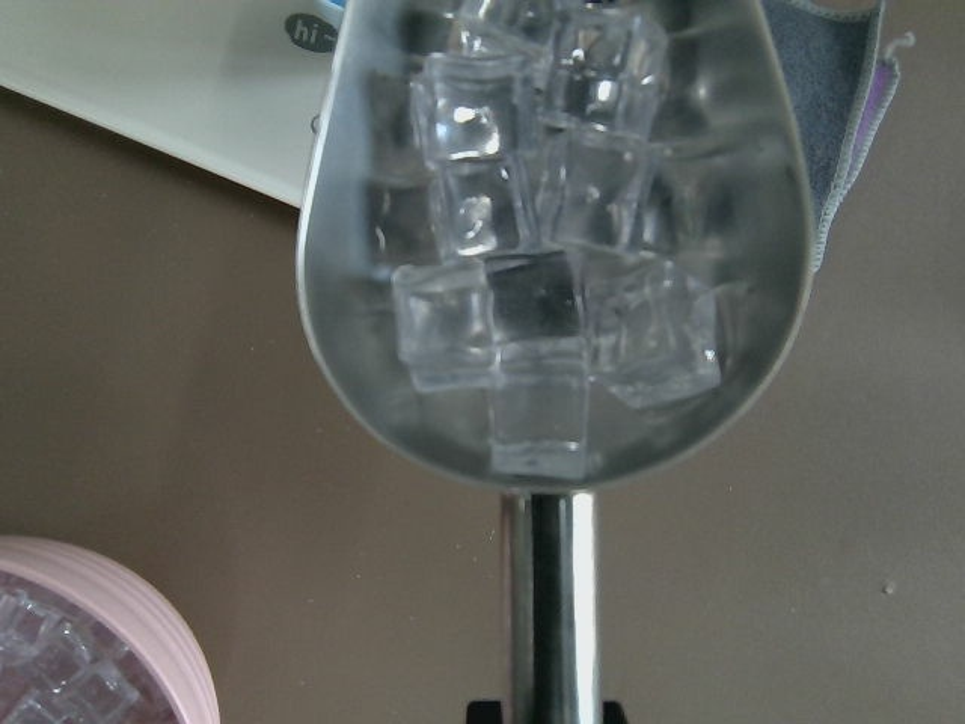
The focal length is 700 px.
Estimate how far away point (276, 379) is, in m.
0.343
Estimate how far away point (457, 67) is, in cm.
13.7
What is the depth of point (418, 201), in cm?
14.0
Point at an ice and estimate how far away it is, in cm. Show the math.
Position in the image: (444, 302)
Opposite edges: (439, 265), (450, 389)
Span in the image = √((450 - 439)² + (389 - 265)²) = 124 px
Physical span ≈ 2.5 cm
Distance = focal length · physical span / span in the image = 700 · 2.5 / 124 = 14.1 cm
